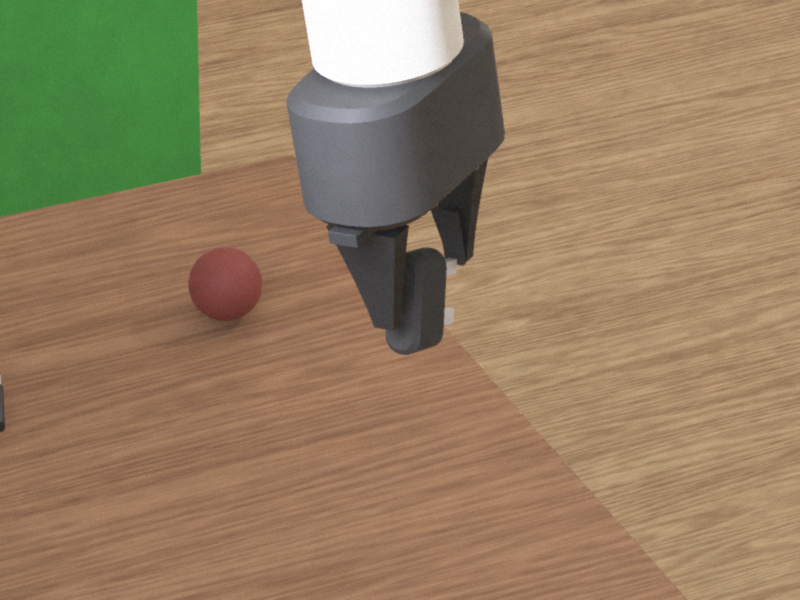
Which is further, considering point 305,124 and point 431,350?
point 431,350

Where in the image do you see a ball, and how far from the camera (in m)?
(225, 283), 1.767 m

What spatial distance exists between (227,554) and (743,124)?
8.236 feet

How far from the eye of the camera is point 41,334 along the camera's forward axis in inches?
70.10

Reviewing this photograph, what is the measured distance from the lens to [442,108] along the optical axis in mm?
1153

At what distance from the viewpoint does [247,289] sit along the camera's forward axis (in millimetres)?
1773

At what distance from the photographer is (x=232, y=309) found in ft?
5.82

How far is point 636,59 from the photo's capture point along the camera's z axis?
164.08 inches

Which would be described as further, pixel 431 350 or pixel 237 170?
pixel 237 170

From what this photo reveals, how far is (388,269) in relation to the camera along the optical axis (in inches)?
46.27

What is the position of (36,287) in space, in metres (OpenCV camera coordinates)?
(-0.232, -0.008, 1.827)

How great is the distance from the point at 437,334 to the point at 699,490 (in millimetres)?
2083

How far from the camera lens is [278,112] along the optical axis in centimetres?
401.3

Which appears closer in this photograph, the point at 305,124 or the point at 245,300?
the point at 305,124

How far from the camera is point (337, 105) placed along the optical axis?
1.13 meters

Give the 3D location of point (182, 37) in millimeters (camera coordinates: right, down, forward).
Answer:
(-162, -196, 2136)

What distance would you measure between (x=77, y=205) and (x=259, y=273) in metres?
0.19

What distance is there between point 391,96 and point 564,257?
2.57 metres
